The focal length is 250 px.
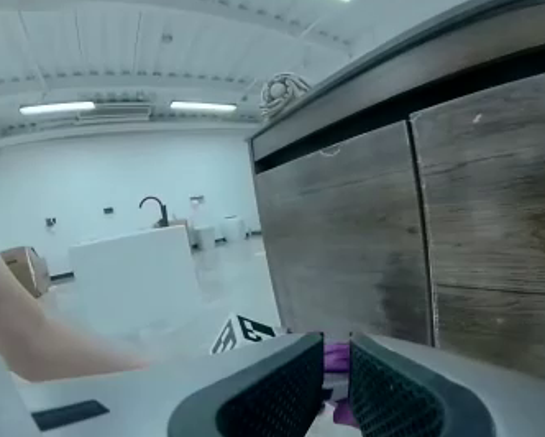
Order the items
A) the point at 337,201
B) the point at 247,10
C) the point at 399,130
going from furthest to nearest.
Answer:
1. the point at 247,10
2. the point at 337,201
3. the point at 399,130

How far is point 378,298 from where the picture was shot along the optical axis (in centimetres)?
32.2

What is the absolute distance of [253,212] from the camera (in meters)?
5.878

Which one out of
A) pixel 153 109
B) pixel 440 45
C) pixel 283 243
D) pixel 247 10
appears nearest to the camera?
pixel 440 45

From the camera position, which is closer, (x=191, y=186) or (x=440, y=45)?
(x=440, y=45)

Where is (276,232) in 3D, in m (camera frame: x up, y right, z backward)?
(-0.030, 0.008, -0.532)

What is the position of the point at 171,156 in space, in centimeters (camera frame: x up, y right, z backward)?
(122.1, -207.8, -503.2)

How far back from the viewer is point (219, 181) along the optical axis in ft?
18.073

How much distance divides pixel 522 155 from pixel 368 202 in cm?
19.2

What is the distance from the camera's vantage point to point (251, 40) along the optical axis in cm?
305.5

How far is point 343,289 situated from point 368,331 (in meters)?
0.076

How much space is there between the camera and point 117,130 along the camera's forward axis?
4.354 m

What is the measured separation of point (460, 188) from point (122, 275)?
180.1 centimetres

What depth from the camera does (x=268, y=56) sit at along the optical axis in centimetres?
350.5

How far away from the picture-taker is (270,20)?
2.579 meters

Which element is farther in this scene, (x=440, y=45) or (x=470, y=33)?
(x=440, y=45)

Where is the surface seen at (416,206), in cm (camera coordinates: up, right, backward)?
(1.4, 16.2, -25.0)

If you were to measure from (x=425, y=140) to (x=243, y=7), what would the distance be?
3206mm

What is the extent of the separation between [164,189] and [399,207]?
5339 millimetres

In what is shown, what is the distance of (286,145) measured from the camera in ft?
1.464

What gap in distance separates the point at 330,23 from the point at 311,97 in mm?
3435

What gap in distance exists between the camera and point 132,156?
4688mm

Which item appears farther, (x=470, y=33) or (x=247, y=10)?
(x=247, y=10)
